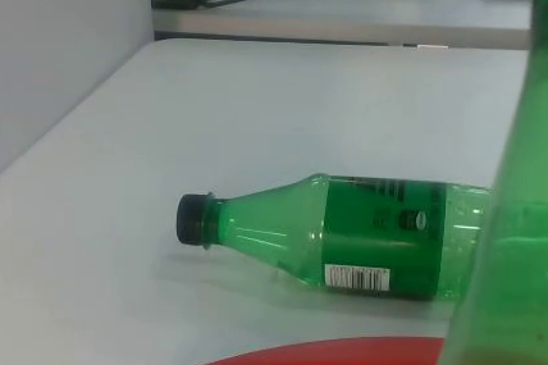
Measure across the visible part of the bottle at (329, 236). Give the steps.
Actual size ≈ 5.7 cm
Opposite edges: (325, 286), (335, 177)
Size in the image = √((335 − 325)² + (286 − 177)²) = 109 px
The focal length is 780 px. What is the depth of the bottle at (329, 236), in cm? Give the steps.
Depth = focal length × actual size / size in the image = 780 × 5.7 / 109 = 40.8 cm
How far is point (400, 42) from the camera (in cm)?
102.0
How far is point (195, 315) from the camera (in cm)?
41.0
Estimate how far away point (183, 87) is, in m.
0.725
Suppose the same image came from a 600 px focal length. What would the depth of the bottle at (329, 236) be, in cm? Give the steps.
Depth = focal length × actual size / size in the image = 600 × 5.7 / 109 = 31.4 cm
